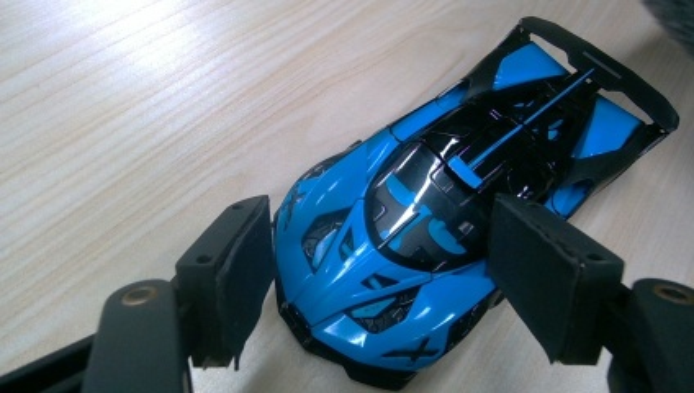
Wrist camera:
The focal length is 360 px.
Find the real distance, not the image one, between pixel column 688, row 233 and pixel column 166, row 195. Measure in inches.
About 8.0 inches apart.
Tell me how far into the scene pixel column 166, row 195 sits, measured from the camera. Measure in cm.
Around 13.3 centimetres.
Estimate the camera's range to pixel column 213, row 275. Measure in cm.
The camera is 6.4 centimetres from pixel column 213, row 275.
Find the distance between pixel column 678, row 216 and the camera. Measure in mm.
The depth is 143 millimetres.
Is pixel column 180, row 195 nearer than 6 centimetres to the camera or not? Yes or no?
No.
